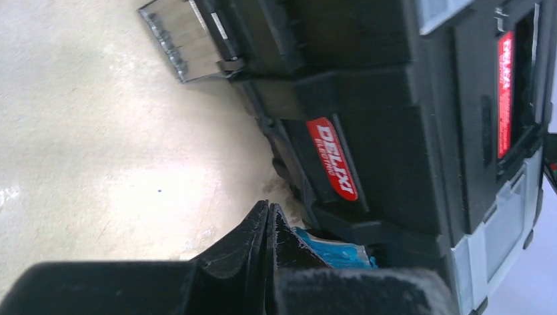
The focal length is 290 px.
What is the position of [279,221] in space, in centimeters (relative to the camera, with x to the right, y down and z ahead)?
(0.0, 2.5, 11.3)

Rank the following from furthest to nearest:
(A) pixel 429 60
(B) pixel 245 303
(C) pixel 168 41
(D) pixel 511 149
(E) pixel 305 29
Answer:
(C) pixel 168 41 > (D) pixel 511 149 > (E) pixel 305 29 > (A) pixel 429 60 > (B) pixel 245 303

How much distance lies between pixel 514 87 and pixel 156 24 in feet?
0.924

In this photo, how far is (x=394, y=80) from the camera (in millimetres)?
131

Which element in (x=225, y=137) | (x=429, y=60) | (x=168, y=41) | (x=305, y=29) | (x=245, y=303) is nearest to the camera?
(x=245, y=303)

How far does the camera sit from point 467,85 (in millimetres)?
146

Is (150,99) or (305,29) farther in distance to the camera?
(150,99)

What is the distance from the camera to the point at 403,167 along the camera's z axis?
16.7cm

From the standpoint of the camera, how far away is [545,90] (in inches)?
8.72

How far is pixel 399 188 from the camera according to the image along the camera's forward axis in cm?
17.8

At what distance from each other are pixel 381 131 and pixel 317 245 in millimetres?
134

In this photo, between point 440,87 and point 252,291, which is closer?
point 252,291

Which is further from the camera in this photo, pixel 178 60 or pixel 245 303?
pixel 178 60

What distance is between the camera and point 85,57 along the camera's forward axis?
0.740 ft

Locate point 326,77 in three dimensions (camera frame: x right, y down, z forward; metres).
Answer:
(0.026, -0.043, 0.153)

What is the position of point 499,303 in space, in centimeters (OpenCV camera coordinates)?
(43.3, 28.5, 54.2)

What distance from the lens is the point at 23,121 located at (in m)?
0.215

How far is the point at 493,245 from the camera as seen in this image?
0.773 ft

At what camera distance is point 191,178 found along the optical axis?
0.297 m

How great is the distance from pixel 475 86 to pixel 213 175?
0.243m

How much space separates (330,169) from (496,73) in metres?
0.117

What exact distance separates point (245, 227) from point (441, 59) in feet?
0.379

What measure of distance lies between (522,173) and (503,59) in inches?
4.80
